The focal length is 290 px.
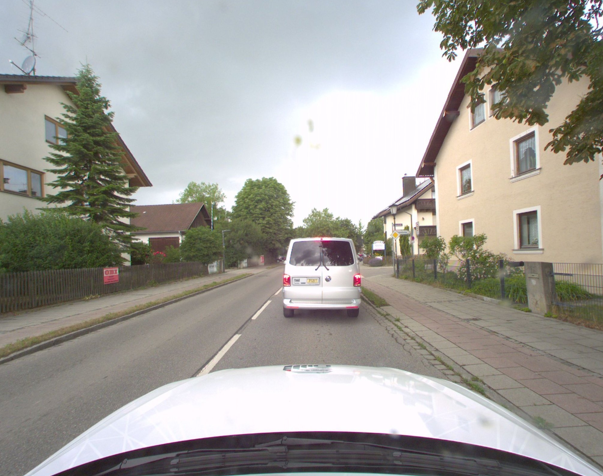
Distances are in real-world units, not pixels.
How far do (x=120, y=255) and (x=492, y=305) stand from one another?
13.8 metres

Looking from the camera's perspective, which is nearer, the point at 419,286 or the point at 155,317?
the point at 155,317

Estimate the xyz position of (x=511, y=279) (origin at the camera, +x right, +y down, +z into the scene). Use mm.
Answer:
(6180, 1228, 8519)

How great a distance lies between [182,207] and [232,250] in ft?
41.7

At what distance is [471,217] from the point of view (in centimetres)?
1416

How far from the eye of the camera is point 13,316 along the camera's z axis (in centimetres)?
734

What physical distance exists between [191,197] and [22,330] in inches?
1613

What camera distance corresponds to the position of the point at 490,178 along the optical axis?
12.9 metres

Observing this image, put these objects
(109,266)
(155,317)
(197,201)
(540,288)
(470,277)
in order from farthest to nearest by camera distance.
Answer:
1. (197,201)
2. (109,266)
3. (470,277)
4. (155,317)
5. (540,288)

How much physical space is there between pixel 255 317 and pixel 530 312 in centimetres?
633

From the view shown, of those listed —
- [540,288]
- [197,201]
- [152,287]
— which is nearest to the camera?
[540,288]

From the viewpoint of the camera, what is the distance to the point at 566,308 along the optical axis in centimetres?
599

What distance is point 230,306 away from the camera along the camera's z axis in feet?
28.9

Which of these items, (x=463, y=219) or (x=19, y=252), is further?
(x=463, y=219)

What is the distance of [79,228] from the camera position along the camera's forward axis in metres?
10.9

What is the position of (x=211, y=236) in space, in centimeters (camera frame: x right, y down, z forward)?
(-678, -7, 2198)

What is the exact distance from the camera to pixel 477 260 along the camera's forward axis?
10.2 m

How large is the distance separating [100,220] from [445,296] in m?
14.0

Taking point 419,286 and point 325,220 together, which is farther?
point 325,220

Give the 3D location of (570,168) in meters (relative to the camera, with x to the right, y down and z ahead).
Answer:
(8.41, -2.12, 9.19)

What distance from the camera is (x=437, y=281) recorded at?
37.7 feet

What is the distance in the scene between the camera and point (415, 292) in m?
10.3

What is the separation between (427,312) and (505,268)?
420 centimetres
